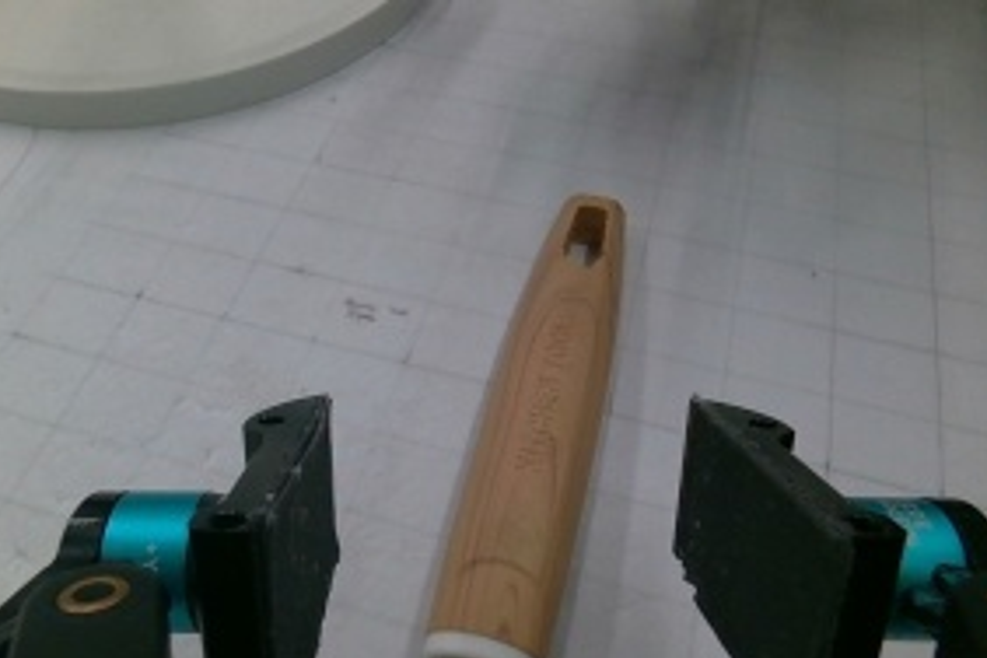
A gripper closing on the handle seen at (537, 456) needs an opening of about 0.9 inches.
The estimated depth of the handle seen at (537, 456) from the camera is 5.7 inches.
